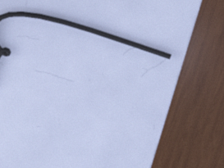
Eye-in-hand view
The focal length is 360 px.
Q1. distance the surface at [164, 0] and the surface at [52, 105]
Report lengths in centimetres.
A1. 14.1

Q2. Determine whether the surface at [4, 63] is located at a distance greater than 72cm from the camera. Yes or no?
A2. no

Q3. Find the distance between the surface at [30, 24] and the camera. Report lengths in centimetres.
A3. 31.7

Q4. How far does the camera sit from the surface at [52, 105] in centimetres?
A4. 34.1

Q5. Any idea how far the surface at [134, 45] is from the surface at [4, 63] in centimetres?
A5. 12.3

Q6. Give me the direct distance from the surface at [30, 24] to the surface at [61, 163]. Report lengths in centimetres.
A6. 14.1

